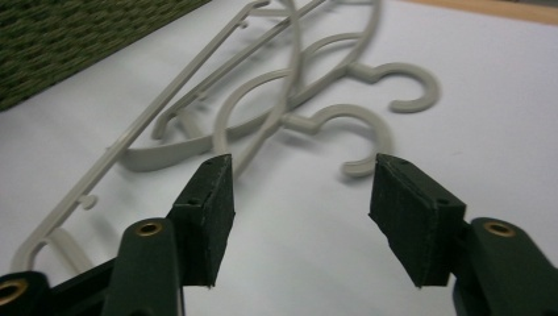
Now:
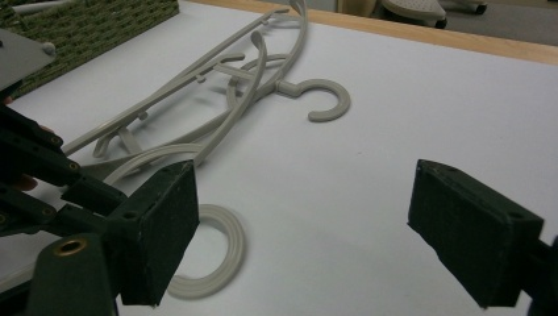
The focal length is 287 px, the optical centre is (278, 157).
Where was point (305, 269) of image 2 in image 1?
[398, 293]
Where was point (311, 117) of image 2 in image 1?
[393, 107]
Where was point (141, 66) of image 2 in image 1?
[198, 43]
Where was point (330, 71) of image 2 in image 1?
[412, 54]
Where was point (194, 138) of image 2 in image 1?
[258, 125]
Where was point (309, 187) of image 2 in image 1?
hidden
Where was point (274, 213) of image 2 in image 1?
[355, 220]
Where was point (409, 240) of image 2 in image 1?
hidden
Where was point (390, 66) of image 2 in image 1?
[487, 50]
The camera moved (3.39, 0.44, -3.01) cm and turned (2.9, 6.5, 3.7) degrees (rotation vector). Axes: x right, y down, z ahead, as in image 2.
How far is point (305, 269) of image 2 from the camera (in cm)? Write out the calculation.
In image 1: (398, 293)
Lens distortion: small
Without the rotation = (398, 293) rotated by (-2.9, -6.5, -3.7) degrees = (372, 298)
Disparity in x = 372 - 305 = 67 px
Pixels from centre = 372 - 278 = 94 px
Depth = (focal length * move right - pixels from centre * move ahead) / disparity = (287 * 3.39 - 94 * (-3.01)) / 67 = (972.93 - (-282.94)) / 67 = 1255.87 / 67 = 18.7 cm
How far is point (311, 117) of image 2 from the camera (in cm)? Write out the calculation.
In image 1: (393, 107)
Lens distortion: small
Without the rotation = (393, 107) rotated by (-2.9, -6.5, -3.7) degrees = (353, 117)
Disparity in x = 353 - 311 = 42 px
Pixels from centre = 353 - 278 = 75 px
Depth = (focal length * move right - pixels from centre * move ahead) / disparity = (287 * 3.39 - 75 * (-3.01)) / 42 = (972.93 - (-225.75)) / 42 = 1198.68 / 42 = 28.5 cm
